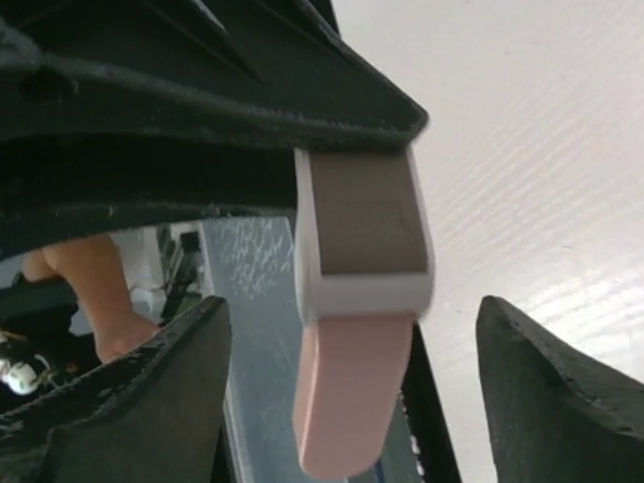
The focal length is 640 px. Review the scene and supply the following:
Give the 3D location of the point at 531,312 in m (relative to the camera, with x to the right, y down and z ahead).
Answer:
(0.088, 0.030, 0.264)

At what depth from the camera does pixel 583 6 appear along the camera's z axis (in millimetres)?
217

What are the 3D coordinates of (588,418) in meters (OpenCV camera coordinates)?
(0.034, 0.022, 0.079)

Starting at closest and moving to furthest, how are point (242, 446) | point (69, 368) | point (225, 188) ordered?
point (225, 188)
point (242, 446)
point (69, 368)

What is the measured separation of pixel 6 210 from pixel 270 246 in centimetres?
44.7

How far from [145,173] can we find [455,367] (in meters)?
0.220

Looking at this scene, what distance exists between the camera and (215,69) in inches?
5.31

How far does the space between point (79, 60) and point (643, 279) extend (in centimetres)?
18.2

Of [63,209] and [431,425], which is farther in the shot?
[431,425]

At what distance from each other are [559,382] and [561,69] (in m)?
0.172

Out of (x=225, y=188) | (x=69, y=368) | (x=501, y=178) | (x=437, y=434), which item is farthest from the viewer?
(x=69, y=368)

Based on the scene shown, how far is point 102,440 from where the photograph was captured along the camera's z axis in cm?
7.6

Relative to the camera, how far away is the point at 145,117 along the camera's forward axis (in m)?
0.127

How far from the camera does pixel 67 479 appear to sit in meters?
0.067

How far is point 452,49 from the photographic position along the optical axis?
0.969 feet

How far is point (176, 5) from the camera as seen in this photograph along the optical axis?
13.7cm

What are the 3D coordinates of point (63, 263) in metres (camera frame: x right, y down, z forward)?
(-0.369, 0.031, 0.938)

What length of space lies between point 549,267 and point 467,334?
0.074m

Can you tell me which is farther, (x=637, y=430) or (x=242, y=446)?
(x=242, y=446)

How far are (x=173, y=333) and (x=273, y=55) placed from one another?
6.5 centimetres

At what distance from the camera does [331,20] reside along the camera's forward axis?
42.1 cm

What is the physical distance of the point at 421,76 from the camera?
0.323 m

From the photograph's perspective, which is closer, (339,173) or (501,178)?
(339,173)
